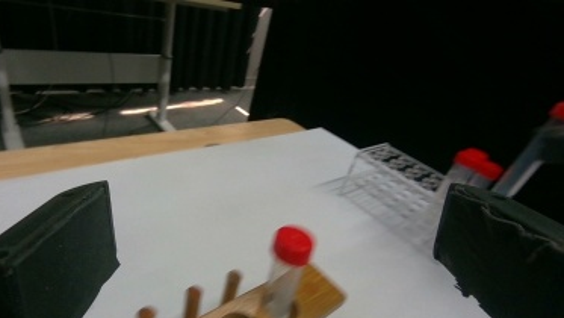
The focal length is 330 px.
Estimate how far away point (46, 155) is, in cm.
43.7
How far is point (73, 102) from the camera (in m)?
1.939
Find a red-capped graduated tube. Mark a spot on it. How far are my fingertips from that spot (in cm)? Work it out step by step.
Where the fingertips would meet: pixel (271, 204), depth ≈ 11.4 cm
Red-capped graduated tube: pixel (294, 246), depth ≈ 16.2 cm
Ahead = object depth − fingertip depth = 16.2 − 11.4 = 4.8 cm
Right of the fingertips ≈ 1.5 cm
Down from the fingertips ≈ 2.4 cm
Straight-line distance = √(ahead² + right² + down²) = √(4.8² + 1.5² + 2.4²) = 5.6 cm
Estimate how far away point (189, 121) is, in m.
2.070
